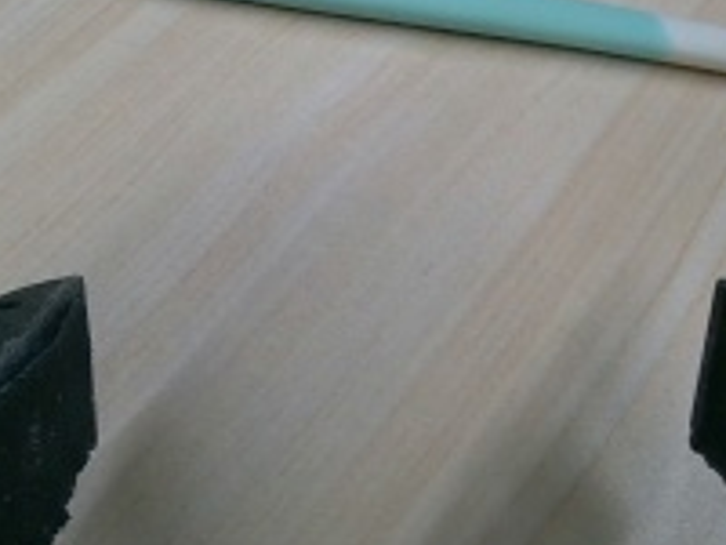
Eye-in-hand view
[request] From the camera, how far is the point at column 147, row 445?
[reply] 11.1 cm
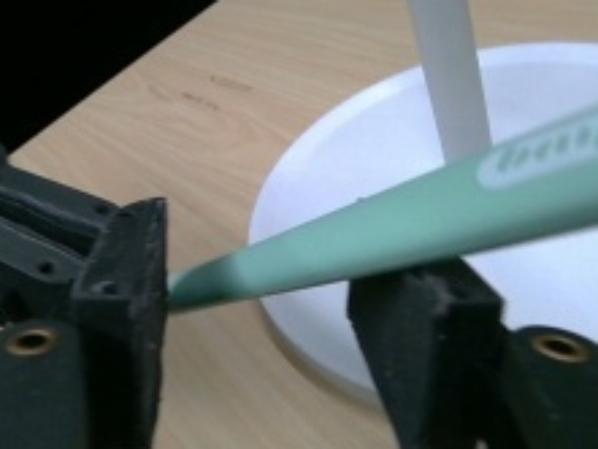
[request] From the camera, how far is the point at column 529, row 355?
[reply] 7.1 cm
